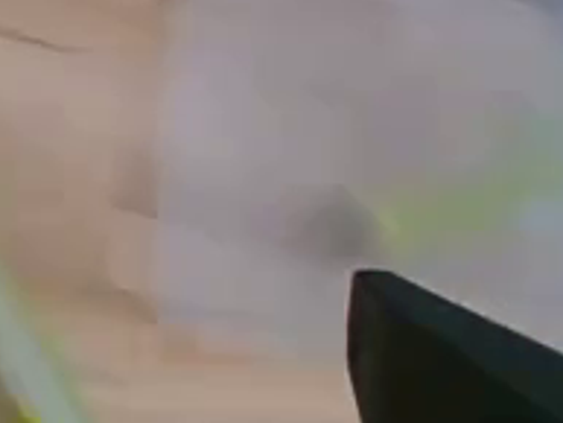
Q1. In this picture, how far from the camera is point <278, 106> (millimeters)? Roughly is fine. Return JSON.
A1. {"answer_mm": 308}

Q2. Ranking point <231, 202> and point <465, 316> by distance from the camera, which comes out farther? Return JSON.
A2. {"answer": "point <231, 202>"}

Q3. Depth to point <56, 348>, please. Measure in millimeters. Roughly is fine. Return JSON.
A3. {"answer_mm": 252}

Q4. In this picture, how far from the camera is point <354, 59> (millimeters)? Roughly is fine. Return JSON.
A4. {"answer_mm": 333}

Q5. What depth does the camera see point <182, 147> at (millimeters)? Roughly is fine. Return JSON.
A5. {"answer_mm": 282}

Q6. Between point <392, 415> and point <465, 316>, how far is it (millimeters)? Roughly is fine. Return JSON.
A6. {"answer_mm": 12}

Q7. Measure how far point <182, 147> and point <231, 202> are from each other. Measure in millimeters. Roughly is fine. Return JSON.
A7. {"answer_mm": 25}

